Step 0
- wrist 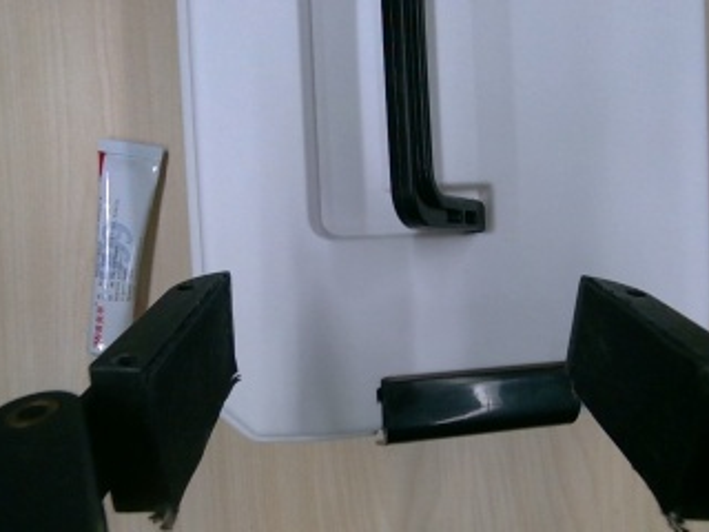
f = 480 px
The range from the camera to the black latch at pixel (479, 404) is 6.2 inches.
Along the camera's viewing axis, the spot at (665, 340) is 2.9 inches out.
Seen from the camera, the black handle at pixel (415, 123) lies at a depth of 5.5 inches.
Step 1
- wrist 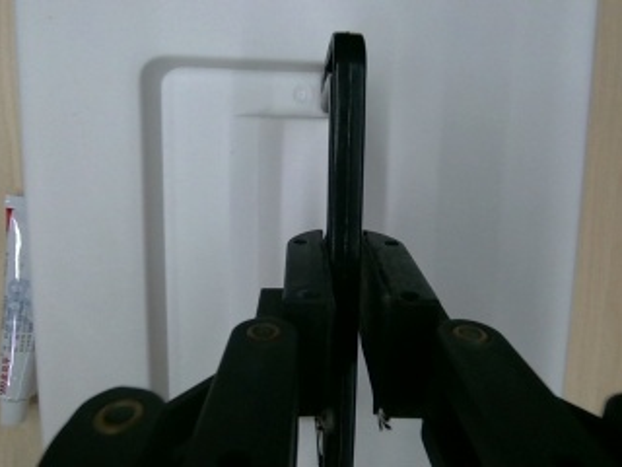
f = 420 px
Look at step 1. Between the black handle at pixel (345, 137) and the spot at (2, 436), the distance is 12.0 inches.
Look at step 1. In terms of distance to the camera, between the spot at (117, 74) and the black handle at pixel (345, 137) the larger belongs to the spot at (117, 74).
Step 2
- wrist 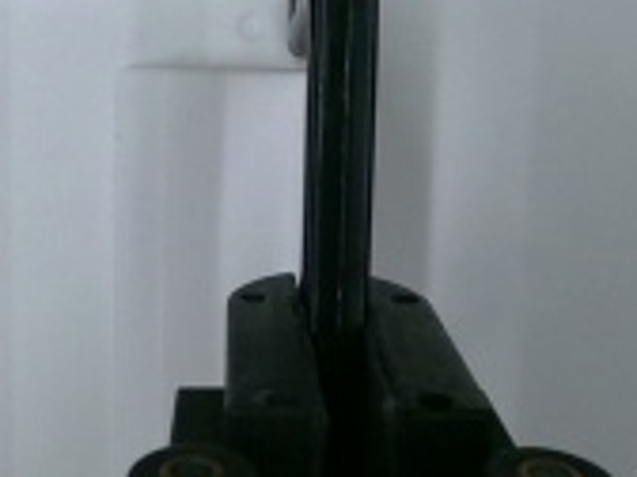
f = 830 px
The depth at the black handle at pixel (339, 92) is 3.5 inches.
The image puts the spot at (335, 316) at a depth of 3.6 inches.
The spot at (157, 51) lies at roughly 5.1 inches from the camera.
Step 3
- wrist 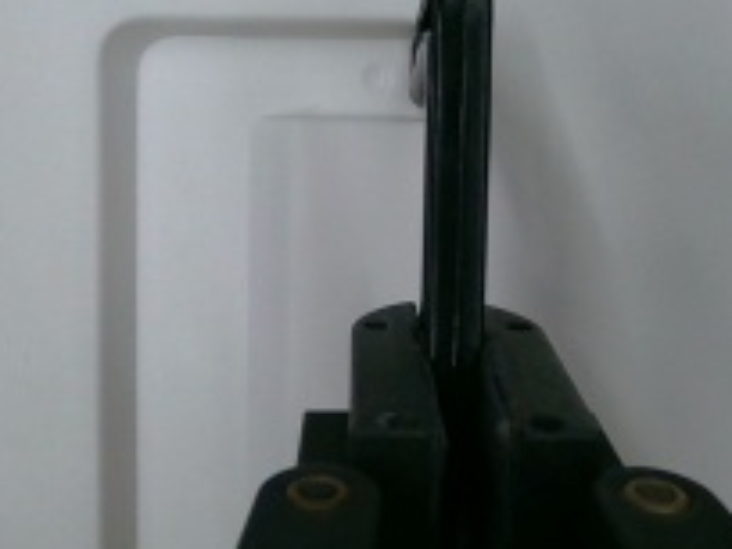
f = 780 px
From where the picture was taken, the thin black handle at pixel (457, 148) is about 3.4 inches away.
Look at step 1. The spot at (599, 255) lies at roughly 12.5 inches from the camera.
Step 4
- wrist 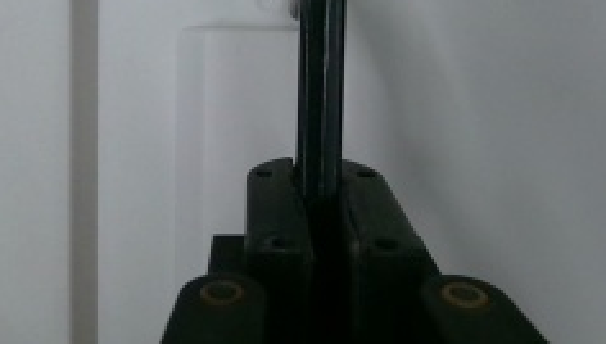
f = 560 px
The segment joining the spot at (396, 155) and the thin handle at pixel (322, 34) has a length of 3.8 inches.
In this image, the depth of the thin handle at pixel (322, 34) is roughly 3.5 inches.
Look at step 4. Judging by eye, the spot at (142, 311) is 7.1 inches from the camera.
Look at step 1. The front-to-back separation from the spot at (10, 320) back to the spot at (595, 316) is 3.4 inches.
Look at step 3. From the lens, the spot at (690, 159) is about 5.4 inches away.
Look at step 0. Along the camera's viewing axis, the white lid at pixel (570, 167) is 6.3 inches out.
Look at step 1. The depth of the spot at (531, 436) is 2.1 inches.
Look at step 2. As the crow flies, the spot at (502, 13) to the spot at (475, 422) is 3.3 inches.
